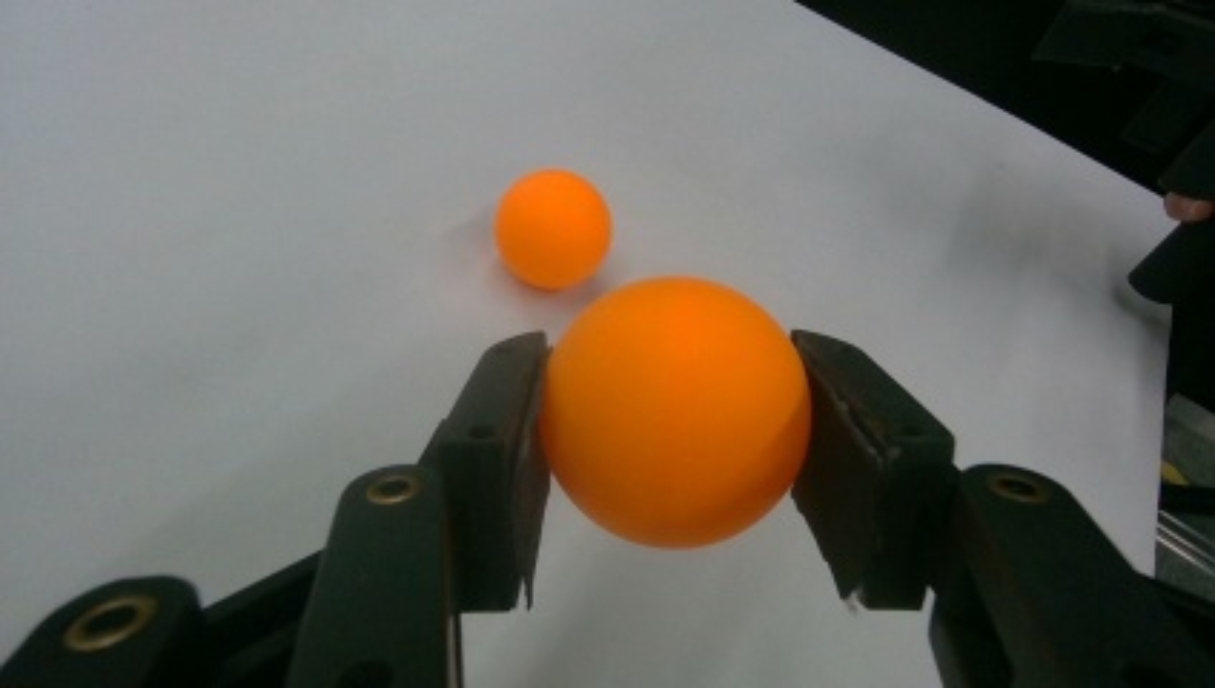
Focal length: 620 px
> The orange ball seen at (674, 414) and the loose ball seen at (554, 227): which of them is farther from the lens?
Of the orange ball seen at (674, 414) and the loose ball seen at (554, 227), the more distant from the viewpoint is the loose ball.
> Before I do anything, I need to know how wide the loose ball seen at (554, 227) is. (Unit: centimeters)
Measured across, the loose ball seen at (554, 227) comes to 3.8 centimetres.
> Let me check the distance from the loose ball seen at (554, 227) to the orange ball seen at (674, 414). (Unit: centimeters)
The orange ball seen at (674, 414) lies at a distance from the loose ball seen at (554, 227) of about 13.8 centimetres.
